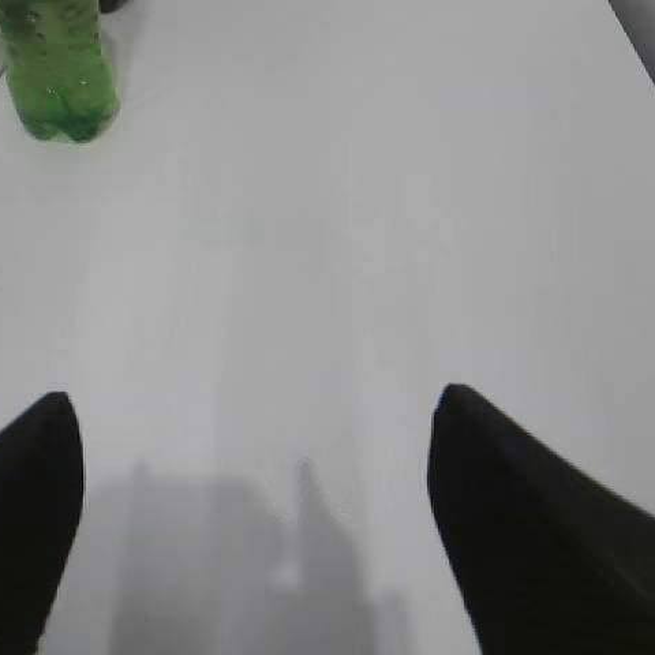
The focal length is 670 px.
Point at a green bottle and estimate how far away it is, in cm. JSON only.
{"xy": [60, 75], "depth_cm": 31.9}
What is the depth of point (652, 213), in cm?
33.2
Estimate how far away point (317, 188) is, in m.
0.336
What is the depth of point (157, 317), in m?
0.288
